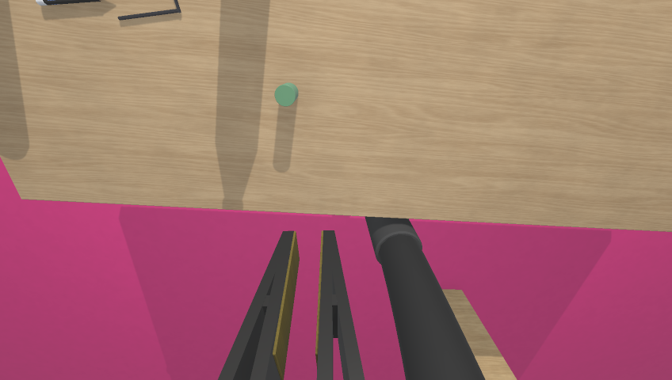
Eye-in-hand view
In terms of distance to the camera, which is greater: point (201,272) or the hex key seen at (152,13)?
Point (201,272) is further.
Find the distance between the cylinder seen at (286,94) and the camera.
Looks like 33.3 cm.
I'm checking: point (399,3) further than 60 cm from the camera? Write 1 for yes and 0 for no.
0
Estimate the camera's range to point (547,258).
175.1 cm.
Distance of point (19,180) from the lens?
Looks like 41.6 cm.
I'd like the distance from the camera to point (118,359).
202.4 cm, roughly.
